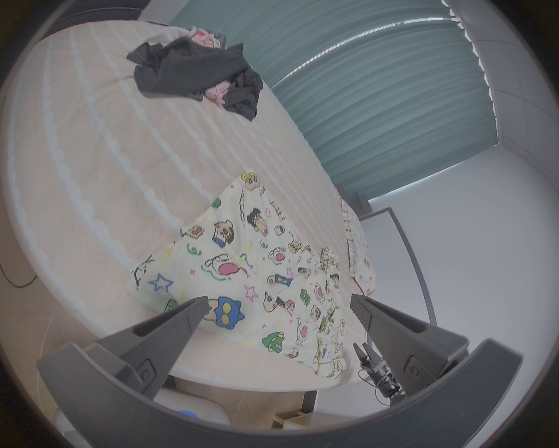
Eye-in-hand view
Q: So how far away from us is the spot at 309,339 in this picture (millimetres)?
A: 297
Q: Ranking the spot at 388,112 and the spot at 353,204 by distance from the camera, which comes out farther?
A: spot at 353,204
Q: distance from the spot at 309,339 to the spot at 249,137 (millimetres)?
A: 568
Q: How much distance separates the camera from the spot at 249,137 (millimetres)?
A: 419
Q: how far the spot at 378,105 from the spot at 141,170
(in millimetres)
A: 1777
Q: Please tell me the depth of the spot at 141,170 as seen from the camera. (in millimetres)
A: 157
Q: Could you estimate how far the spot at 378,105 is from the camera (millimetres)?
A: 1028
